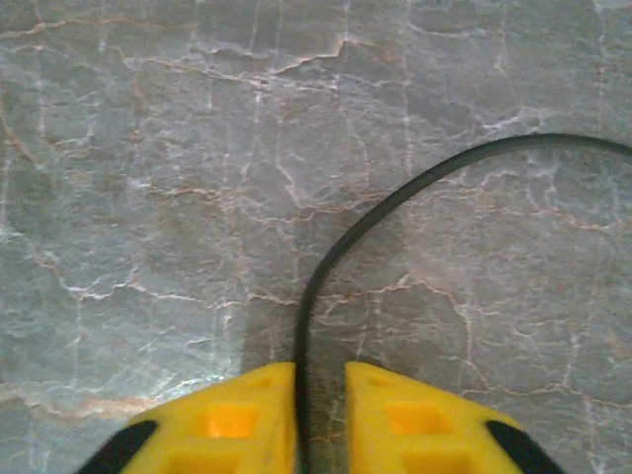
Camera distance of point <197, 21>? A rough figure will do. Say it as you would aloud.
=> nine centimetres
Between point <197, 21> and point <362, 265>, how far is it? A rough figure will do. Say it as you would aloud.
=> seven centimetres
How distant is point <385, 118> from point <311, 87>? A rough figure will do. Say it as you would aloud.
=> two centimetres
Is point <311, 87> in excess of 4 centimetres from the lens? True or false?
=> true
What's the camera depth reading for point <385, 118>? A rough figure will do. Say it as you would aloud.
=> nine centimetres
